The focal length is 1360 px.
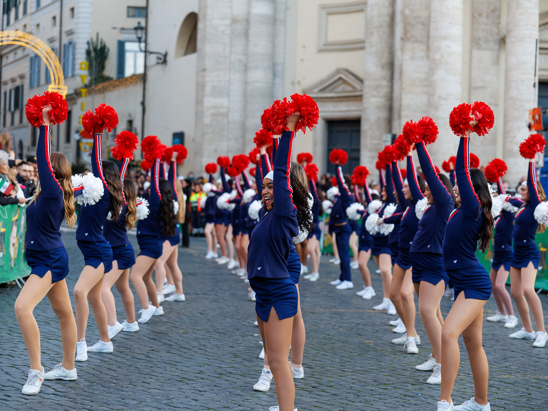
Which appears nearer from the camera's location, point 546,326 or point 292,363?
point 292,363

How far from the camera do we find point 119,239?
49.5ft

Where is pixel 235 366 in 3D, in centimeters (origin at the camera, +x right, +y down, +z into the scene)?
(-37, 156, 1324)

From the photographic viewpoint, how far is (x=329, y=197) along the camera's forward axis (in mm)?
26612

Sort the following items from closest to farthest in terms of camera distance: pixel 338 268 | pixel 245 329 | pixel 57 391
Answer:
pixel 57 391 → pixel 245 329 → pixel 338 268

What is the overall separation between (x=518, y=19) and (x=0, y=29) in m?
22.0

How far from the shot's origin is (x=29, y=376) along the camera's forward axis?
35.3 feet

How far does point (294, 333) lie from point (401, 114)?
1229 inches

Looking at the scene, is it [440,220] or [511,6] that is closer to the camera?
[440,220]

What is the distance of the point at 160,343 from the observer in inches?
590

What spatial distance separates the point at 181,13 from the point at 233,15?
372 inches

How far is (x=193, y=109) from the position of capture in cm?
5940

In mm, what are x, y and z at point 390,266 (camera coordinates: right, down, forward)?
(1755, 915, 20520)

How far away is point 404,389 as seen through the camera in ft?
39.3

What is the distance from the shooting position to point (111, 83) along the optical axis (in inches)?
2967

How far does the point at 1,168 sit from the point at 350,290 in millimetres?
6970

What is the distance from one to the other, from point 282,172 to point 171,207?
9.69 meters

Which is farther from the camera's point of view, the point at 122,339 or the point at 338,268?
the point at 338,268

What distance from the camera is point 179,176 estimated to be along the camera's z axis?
188ft

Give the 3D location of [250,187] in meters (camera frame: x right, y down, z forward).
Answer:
(-0.37, -0.28, 21.69)

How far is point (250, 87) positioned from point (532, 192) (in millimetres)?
37003

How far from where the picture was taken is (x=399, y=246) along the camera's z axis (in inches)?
593

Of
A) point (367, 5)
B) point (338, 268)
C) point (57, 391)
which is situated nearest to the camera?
point (57, 391)
